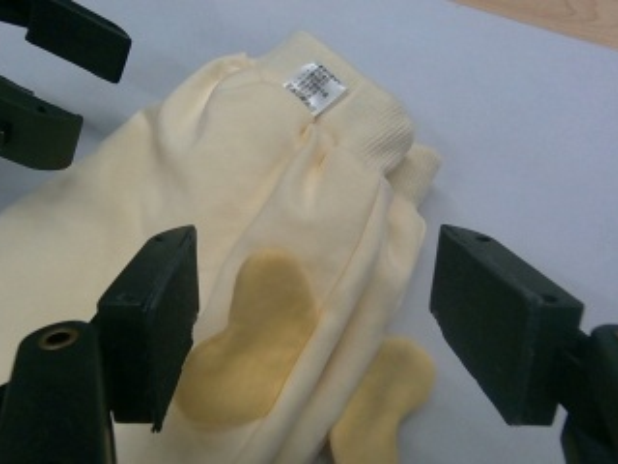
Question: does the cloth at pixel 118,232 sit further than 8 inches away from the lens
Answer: nope

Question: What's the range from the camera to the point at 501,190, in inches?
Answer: 7.0 inches

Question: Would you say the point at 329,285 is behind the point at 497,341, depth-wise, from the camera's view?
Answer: yep

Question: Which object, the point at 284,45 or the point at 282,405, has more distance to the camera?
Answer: the point at 284,45

